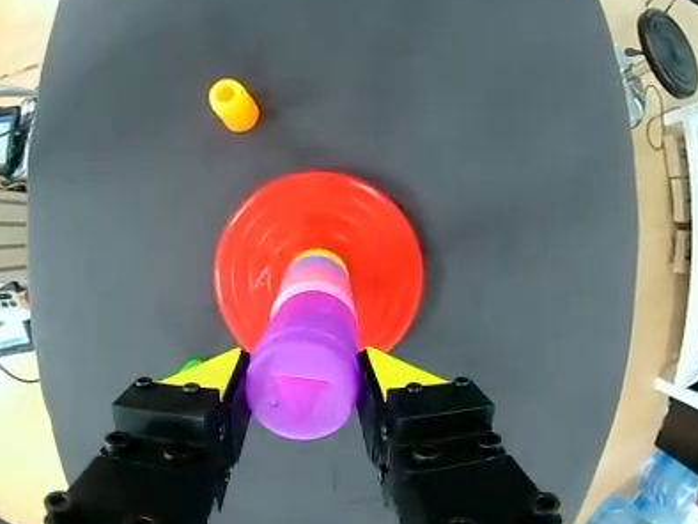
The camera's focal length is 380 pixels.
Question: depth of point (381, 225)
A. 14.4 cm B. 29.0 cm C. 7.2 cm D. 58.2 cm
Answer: B. 29.0 cm

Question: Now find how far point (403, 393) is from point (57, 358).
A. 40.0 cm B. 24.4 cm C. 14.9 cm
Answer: A. 40.0 cm

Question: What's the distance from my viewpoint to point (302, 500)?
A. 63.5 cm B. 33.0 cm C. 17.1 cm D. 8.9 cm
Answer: B. 33.0 cm

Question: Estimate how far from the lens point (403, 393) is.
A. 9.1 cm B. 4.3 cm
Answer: A. 9.1 cm

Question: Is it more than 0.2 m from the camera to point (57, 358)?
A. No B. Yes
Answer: B. Yes

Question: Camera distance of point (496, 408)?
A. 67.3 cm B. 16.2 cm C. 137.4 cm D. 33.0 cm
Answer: D. 33.0 cm

